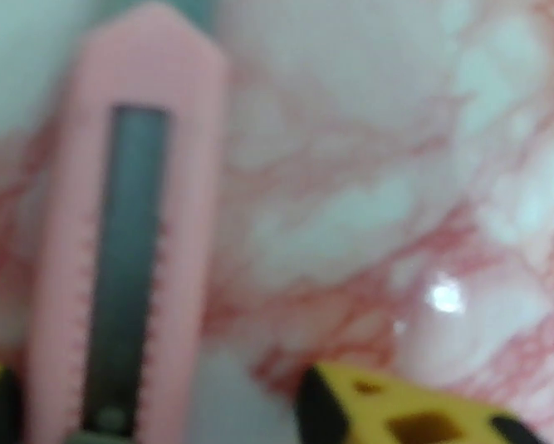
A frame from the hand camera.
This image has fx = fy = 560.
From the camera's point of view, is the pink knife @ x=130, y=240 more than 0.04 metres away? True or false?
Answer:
true
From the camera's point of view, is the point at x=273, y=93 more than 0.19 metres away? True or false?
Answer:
false
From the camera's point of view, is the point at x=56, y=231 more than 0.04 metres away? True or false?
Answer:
true
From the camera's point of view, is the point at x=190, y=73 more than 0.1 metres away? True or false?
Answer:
false
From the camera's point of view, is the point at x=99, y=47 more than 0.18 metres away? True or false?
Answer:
false
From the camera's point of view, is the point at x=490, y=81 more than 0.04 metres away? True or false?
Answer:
true
